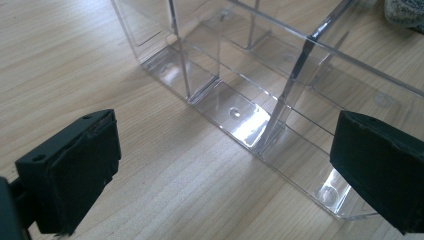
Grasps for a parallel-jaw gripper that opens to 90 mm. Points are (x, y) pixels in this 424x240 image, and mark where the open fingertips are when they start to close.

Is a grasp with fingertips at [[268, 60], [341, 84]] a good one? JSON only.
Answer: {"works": true}

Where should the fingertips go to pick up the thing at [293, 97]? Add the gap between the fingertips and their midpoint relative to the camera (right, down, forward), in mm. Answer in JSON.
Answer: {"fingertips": [[280, 59], [333, 72]], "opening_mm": 41, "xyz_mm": [74, -43, 171]}

